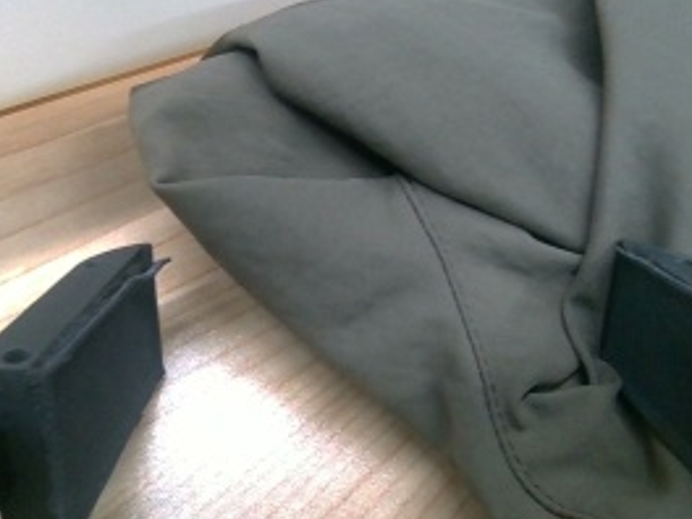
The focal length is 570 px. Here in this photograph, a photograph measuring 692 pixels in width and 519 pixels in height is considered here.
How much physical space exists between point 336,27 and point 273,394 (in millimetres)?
68

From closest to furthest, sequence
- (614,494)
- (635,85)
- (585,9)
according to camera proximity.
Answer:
1. (614,494)
2. (635,85)
3. (585,9)

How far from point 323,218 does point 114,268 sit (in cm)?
3.3

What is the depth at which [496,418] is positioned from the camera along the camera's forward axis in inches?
3.42

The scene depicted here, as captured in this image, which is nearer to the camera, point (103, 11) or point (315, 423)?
point (315, 423)

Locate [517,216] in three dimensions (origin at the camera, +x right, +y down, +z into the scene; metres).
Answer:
(0.029, -0.008, 0.099)

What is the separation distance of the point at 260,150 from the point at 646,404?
7.3 cm

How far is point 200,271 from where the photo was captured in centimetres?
11.4

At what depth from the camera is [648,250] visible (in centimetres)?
9.1

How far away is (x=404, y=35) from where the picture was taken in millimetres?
104

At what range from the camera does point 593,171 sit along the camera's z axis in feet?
0.338

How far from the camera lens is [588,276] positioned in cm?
9.7

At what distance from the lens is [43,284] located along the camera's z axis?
4.17 inches

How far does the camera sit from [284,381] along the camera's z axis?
107 mm

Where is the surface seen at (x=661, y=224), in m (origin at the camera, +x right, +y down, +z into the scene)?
(0.056, -0.006, 0.102)

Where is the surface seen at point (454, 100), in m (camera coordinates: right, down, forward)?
(0.019, -0.028, 0.101)

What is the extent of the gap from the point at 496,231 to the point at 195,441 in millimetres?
63

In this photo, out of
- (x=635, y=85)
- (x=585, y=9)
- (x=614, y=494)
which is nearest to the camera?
(x=614, y=494)

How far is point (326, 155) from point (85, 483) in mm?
63

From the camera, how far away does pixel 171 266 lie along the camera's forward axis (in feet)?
0.372

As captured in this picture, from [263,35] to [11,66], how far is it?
7.1 cm

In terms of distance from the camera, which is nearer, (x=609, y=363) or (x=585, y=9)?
(x=609, y=363)

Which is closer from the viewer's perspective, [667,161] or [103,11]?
[667,161]
